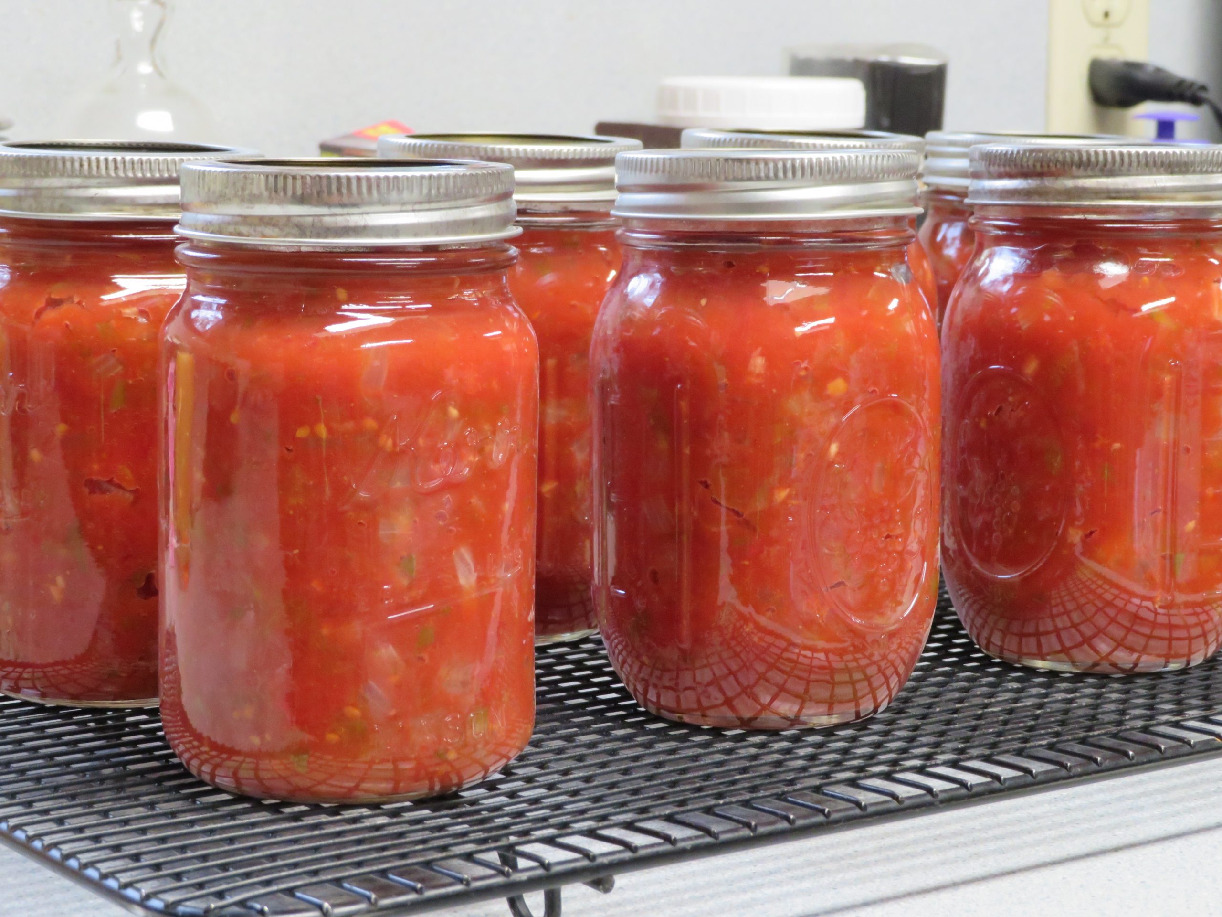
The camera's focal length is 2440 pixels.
Which one is closer to the lens, the black plug at pixel 1140,84 or the glass mason jar at pixel 347,482, in this image?
A. the black plug B. the glass mason jar
B.
Which one is closer to the lens, the silver metal canning lid at pixel 347,203 or the white plastic lid at pixel 760,101, in this image?
A. the white plastic lid B. the silver metal canning lid
B.
how long the glass mason jar at pixel 347,482 is?
A. 0.139 m B. 0.074 m
A.
Find the true width of the glass mason jar at pixel 347,482.
A. 0.079 m B. 0.018 m C. 0.038 m
A.
Estimate the actual length of the white plastic lid at pixel 760,101.
A. 0.121 m B. 0.080 m
B.
